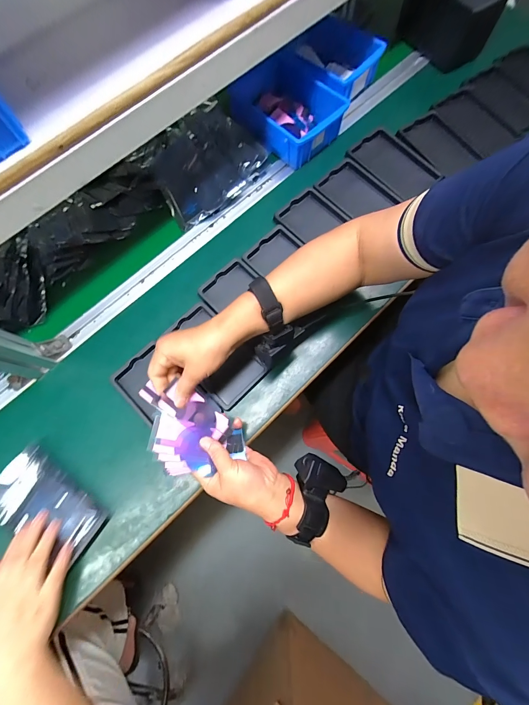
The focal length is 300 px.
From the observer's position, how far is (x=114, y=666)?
628 millimetres

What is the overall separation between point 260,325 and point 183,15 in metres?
0.458

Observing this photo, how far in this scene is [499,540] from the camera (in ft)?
0.593

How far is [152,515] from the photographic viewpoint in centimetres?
41.6

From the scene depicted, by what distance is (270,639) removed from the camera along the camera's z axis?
3.323ft

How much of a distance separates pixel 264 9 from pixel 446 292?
408 millimetres

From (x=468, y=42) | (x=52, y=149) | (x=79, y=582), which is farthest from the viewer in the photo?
(x=468, y=42)

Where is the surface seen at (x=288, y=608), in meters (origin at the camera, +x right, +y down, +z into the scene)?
(0.079, 0.846, 0.996)

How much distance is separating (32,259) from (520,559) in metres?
0.700

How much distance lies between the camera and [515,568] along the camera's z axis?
0.560 ft

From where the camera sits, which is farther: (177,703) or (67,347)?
(177,703)

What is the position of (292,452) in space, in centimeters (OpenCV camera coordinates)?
(10.5, 37.0, 111.9)

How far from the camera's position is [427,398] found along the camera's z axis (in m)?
0.247

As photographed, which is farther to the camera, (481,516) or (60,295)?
(60,295)

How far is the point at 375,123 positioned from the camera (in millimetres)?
606

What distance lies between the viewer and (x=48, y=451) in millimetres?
433

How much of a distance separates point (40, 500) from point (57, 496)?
2.5 centimetres

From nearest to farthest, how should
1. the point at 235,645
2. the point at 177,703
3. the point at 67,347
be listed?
the point at 67,347 < the point at 177,703 < the point at 235,645

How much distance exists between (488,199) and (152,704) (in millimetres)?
1336

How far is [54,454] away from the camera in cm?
43.2

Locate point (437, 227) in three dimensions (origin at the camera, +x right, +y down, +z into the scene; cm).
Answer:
(16.5, -11.9, 28.8)

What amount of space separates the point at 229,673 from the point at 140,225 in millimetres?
1322

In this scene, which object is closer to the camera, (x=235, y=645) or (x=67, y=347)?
(x=67, y=347)
